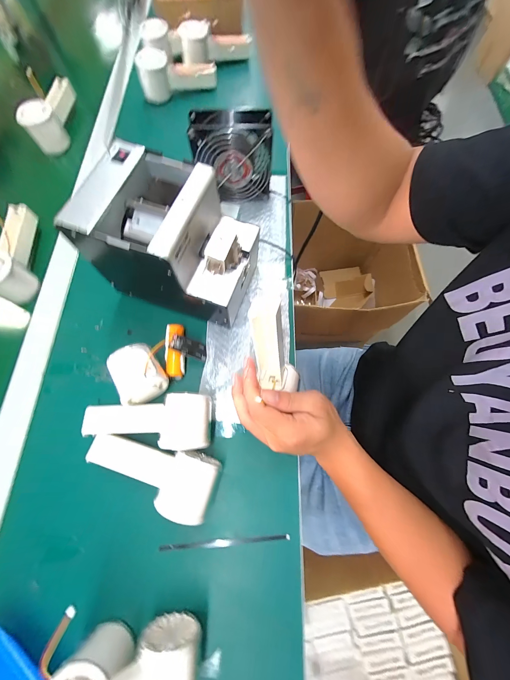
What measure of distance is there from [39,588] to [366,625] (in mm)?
754

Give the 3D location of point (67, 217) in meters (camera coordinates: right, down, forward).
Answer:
(-0.183, -0.119, 0.243)

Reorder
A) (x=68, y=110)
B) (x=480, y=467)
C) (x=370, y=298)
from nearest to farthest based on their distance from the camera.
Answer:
(x=480, y=467)
(x=68, y=110)
(x=370, y=298)

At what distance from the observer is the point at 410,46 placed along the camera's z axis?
0.53 metres

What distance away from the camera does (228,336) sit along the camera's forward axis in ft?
1.19

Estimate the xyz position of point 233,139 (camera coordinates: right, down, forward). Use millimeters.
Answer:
(-30, -280, 350)

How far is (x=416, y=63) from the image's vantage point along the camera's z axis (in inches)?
22.39

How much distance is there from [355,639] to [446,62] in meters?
1.41

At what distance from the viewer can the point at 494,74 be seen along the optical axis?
1.43m

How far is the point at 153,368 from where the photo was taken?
0.31 metres

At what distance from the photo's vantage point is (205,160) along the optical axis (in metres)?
0.37

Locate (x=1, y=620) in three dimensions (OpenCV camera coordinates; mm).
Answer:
(-244, 270, 240)

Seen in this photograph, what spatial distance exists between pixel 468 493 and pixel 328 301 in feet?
2.95

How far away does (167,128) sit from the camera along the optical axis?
1.928 feet

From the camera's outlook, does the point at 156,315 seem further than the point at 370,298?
No

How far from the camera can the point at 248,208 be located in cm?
44.0

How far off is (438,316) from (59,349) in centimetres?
49.1

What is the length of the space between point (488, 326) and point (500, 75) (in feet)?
7.36

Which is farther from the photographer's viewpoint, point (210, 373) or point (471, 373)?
point (210, 373)

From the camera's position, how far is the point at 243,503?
0.985 feet

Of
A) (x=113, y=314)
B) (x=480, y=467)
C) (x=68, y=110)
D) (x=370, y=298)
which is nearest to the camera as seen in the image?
(x=480, y=467)

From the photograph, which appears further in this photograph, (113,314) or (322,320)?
(322,320)

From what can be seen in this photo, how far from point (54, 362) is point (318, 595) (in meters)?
0.65
